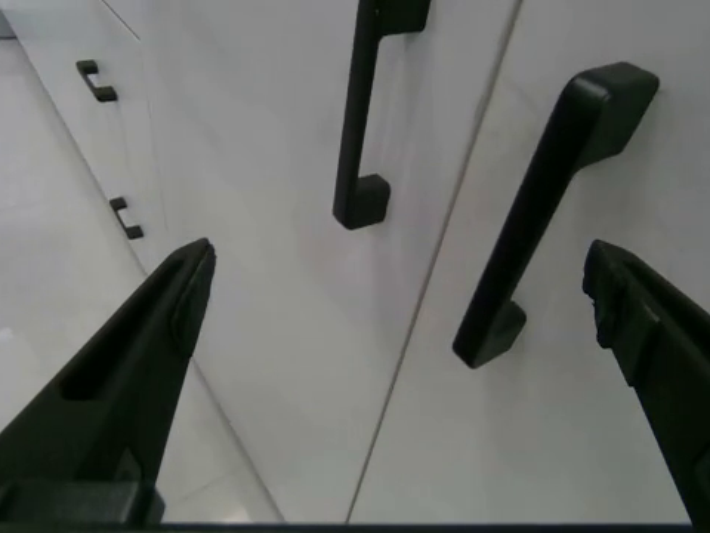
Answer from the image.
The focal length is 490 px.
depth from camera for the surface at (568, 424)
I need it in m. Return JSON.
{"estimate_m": 0.163}
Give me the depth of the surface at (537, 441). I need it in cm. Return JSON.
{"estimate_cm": 17.9}
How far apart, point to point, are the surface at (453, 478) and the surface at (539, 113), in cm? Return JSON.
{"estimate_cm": 18.2}
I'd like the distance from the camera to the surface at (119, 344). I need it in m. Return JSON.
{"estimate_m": 0.085}
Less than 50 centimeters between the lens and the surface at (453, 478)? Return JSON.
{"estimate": true}
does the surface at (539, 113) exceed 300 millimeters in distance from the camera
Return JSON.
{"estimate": false}
